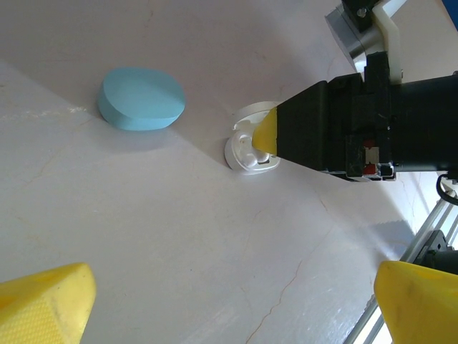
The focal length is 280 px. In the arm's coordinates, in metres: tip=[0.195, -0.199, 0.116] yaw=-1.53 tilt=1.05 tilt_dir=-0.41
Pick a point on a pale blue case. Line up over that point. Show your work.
Pale blue case: pixel (142, 98)
Going straight down, the gripper lands at: (130, 290)
Offset right in the image ≈ -0.018 m (measured parallel to the ground, though from here the point appears right of the landing spot)
Offset up in the image ≈ 0.117 m
Image right, in the arm's axes = (cos(yaw), sin(yaw)) = (cos(-1.53), sin(-1.53)) = (0.041, -0.999)
Image up, in the arm's axes = (-sin(yaw), cos(yaw)) = (0.999, 0.041)
Move = offset right × image right + offset up × image up = -0.018 × (0.041, -0.999) + 0.117 × (0.999, 0.041) = (0.116, 0.023) m
Target = tip + move = (0.195, -0.199) + (0.116, 0.023) = (0.311, -0.176) m
Length of the move = √(0.116² + 0.023²) = 0.118 m
Lined up to begin with (within 0.02 m)? 0.118 ≥ 0.02, so no
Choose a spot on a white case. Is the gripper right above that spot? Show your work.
White case: pixel (247, 144)
Going straight down, the gripper lands at: (130, 290)
Offset right in the image ≈ 0.078 m
Offset up in the image ≈ 0.118 m
Image right, in the arm's axes = (cos(yaw), sin(yaw)) = (cos(-1.53), sin(-1.53)) = (0.041, -0.999)
Image up, in the arm's axes = (-sin(yaw), cos(yaw)) = (0.999, 0.041)
Move = offset right × image right + offset up × image up = 0.078 × (0.041, -0.999) + 0.118 × (0.999, 0.041) = (0.121, -0.073) m
Target = tip + move = (0.195, -0.199) + (0.121, -0.073) = (0.316, -0.272) m
Length of the move = √(0.121² + (-0.073)²) = 0.141 m
Lined up (within 0.02 m)? 0.141 ≥ 0.02, so no
